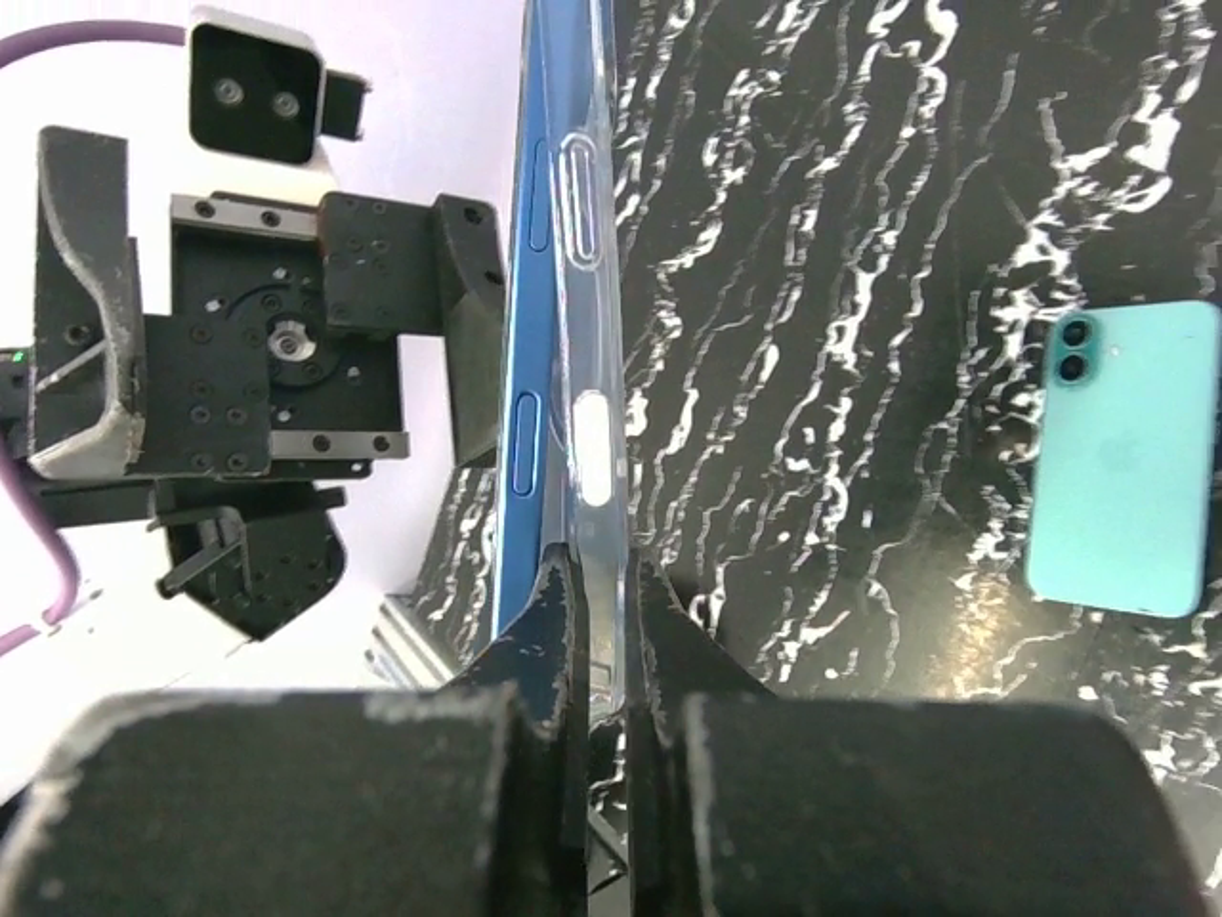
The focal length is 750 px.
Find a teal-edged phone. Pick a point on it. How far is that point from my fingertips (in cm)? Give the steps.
Where the fingertips would meet: pixel (609, 564), depth ≈ 14.9 cm
Teal-edged phone: pixel (1131, 371), depth ≈ 35.4 cm
Forward = object depth − fingertip depth = 35.4 − 14.9 = 20.5 cm
Right of the fingertips ≈ 24.7 cm
Down from the fingertips ≈ -6.5 cm
Straight-line distance = √(forward² + right² + down²) = √(20.5² + 24.7² + (-6.5)²) = 32.8 cm
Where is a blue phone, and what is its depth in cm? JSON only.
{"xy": [524, 558], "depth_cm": 13.9}
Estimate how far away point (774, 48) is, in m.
0.56
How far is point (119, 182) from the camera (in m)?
0.21
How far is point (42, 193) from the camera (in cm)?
20.0
